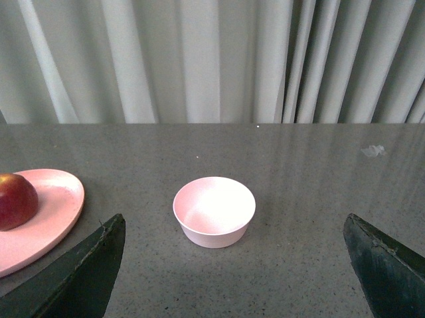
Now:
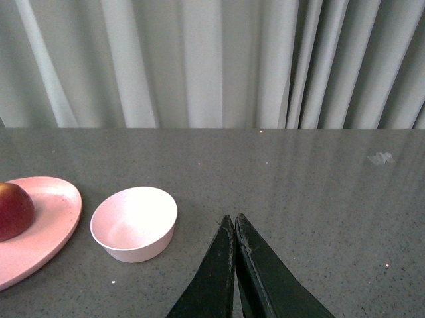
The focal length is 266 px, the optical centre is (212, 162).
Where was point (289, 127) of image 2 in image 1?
[285, 122]
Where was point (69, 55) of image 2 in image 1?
[70, 52]
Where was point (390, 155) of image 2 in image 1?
[382, 148]
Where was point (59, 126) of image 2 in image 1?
[60, 122]
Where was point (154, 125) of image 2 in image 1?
[153, 120]
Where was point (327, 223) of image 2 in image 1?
[321, 211]
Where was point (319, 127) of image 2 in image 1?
[314, 121]
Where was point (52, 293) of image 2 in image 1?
hidden
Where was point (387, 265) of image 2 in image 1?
hidden
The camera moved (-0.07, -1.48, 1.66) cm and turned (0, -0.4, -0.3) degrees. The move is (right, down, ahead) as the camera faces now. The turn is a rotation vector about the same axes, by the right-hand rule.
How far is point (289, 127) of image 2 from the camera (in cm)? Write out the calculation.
Same point in image 1: (285, 122)
Lens distortion: small
Without the rotation = (285, 122) rotated by (0, 0.4, 0.3) degrees = (287, 122)
Disparity in y = 122 - 127 = -5 px, too small to triangulate
Estimated depth ≈ 69.7 cm
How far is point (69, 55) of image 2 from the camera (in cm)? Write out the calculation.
Same point in image 1: (70, 52)
Lens distortion: small
Without the rotation = (70, 52) rotated by (0, 0.4, 0.3) degrees = (73, 52)
Disparity in x = 73 - 69 = 4 px, too small to triangulate
Estimated depth ≈ 61.1 cm
